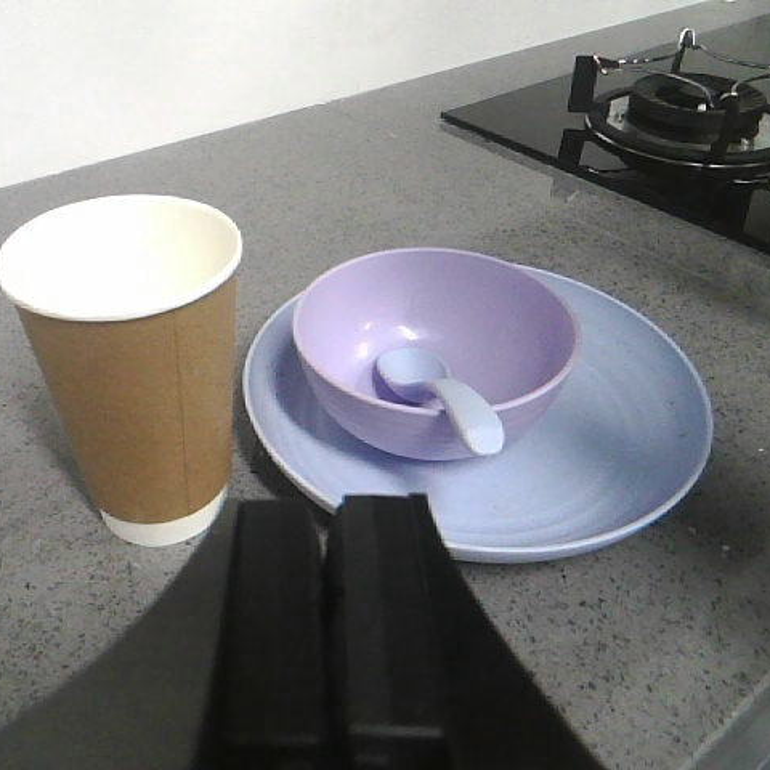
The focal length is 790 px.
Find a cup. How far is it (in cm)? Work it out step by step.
Pixel: (119, 281)
Edge pixels: (105, 523), (121, 196)
Size in the image = sqrt((121 - 105)**2 + (523 - 196)**2) = 327 px
Real size ~ 14.1 cm
Distance from the camera = focal length * real size / size in the image = 790 * 14.1 / 327 = 34.1 cm
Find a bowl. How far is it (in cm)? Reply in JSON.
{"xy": [504, 332], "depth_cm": 41.8}
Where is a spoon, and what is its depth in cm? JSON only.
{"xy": [478, 421], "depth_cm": 30.2}
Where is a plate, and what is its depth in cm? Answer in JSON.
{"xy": [621, 445], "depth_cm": 38.5}
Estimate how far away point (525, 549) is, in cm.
30.8
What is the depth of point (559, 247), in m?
0.559
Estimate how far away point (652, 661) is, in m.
0.301
